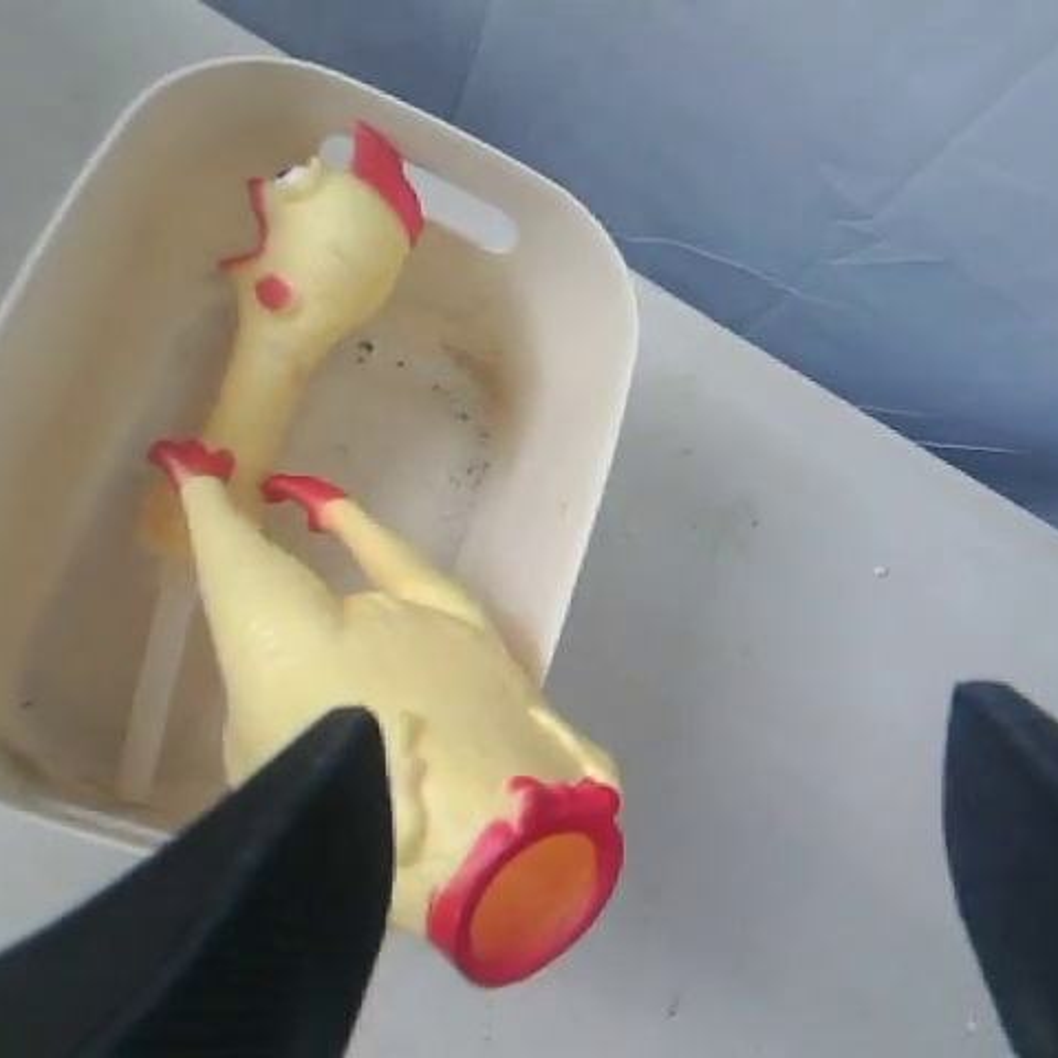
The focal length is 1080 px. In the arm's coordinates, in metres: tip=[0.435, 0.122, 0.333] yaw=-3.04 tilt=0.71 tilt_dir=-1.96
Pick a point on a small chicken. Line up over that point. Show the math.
Small chicken: at (311, 245)
Going straight down, the gripper lands at: (302, 774)
Gap right in the image ~ -0.027 m
Gap up in the image ~ 0.174 m
Image right, in the arm's axes = (cos(yaw), sin(yaw)) = (cos(-3.04), sin(-3.04)) = (-0.995, -0.101)
Image up, in the arm's axes = (-sin(yaw), cos(yaw)) = (0.101, -0.995)
Move = gap right * image right + gap up * image up = -0.027 * (-0.995, -0.101) + 0.174 * (0.101, -0.995) = (0.044, -0.170) m
New position = tip + move = (0.435, 0.122) + (0.044, -0.170) = (0.479, -0.048) m
Length of the move = sqrt(0.044**2 + (-0.170)**2) = 0.176 m
Lined up to begin with (within 0.02 m)? 0.176 >= 0.02, so no
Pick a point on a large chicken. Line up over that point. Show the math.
Large chicken: at (378, 664)
Going straight down, the gripper lands at: (302, 774)
Gap right in the image ~ -0.005 m (measured parallel to the ground, though from here the point appears right of the landing spot)
Gap up in the image ~ 0.027 m
Image right, in the arm's axes = (cos(yaw), sin(yaw)) = (cos(-3.04), sin(-3.04)) = (-0.995, -0.101)
Image up, in the arm's axes = (-sin(yaw), cos(yaw)) = (0.101, -0.995)
Move = gap right * image right + gap up * image up = -0.005 * (-0.995, -0.101) + 0.027 * (0.101, -0.995) = (0.008, -0.026) m
New position = tip + move = (0.435, 0.122) + (0.008, -0.026) = (0.443, 0.096) m
Length of the move = sqrt(0.008**2 + (-0.026)**2) = 0.027 m
Lined up to begin with (within 0.02 m)? 0.027 >= 0.02, so no
